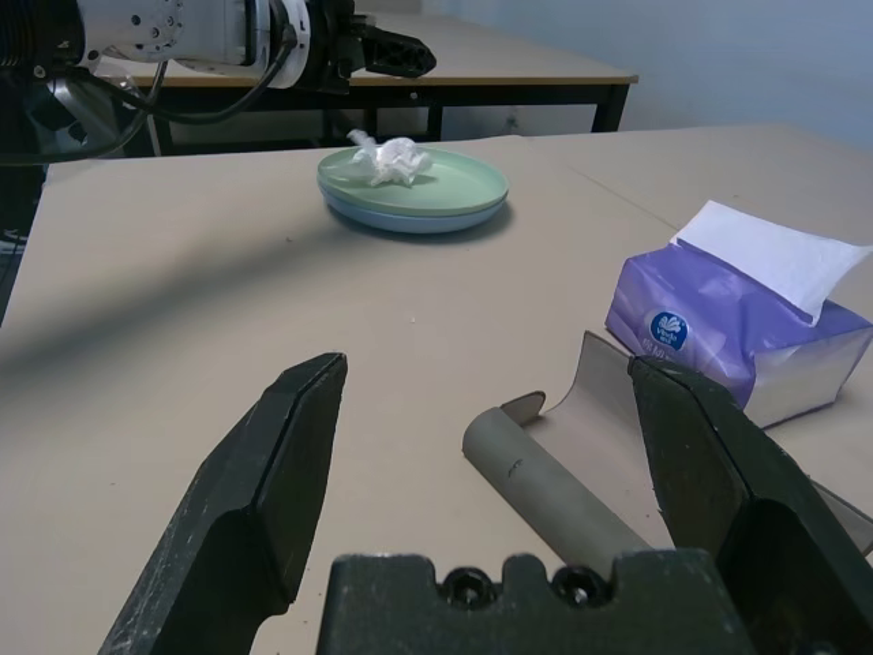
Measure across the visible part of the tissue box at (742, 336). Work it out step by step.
Real size: about 14.6 cm
Opposite edges: (620, 276), (840, 385)
Size in the image = sqrt((840 - 620)^2 + (385 - 276)^2) = 246 px
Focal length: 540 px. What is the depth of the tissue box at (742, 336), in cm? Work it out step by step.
Distance from the camera = focal length * real size / size in the image = 540 * 14.6 / 246 = 32.0 cm
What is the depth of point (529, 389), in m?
0.32
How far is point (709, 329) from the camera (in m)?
0.31
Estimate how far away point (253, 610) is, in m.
0.08
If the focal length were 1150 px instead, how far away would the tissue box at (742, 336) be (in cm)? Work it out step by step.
Distance from the camera = focal length * real size / size in the image = 1150 * 14.6 / 246 = 68.3 cm
